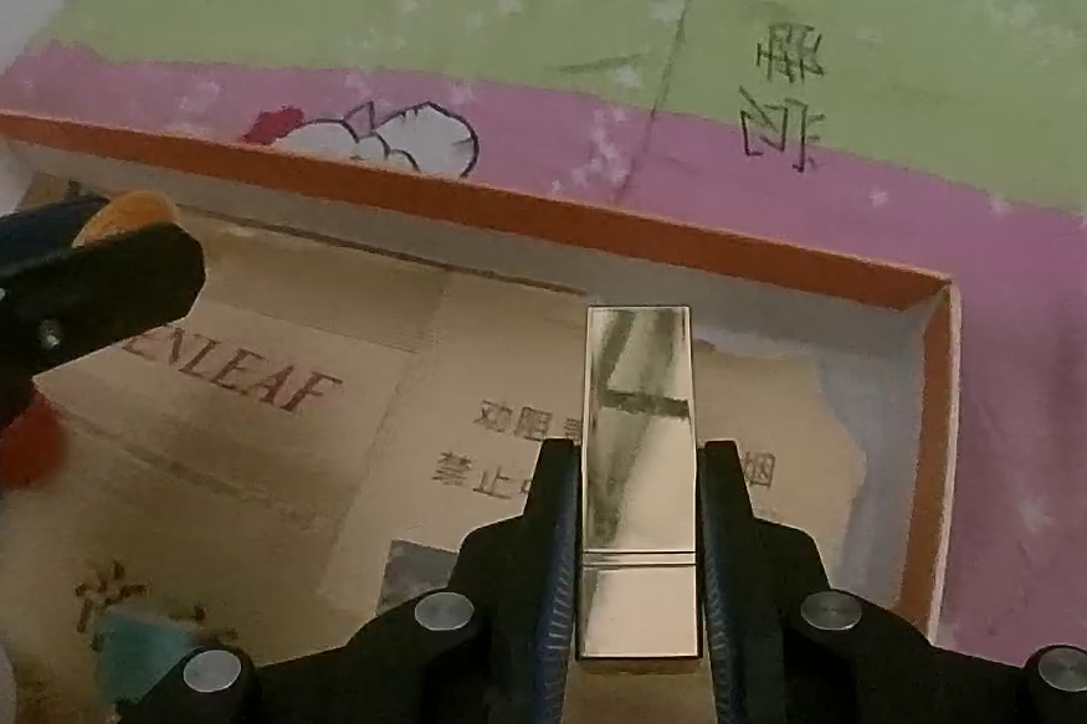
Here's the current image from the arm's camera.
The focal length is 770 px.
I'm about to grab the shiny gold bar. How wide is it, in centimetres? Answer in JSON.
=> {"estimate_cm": 1.7}
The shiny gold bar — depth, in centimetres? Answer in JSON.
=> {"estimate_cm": 11.4}
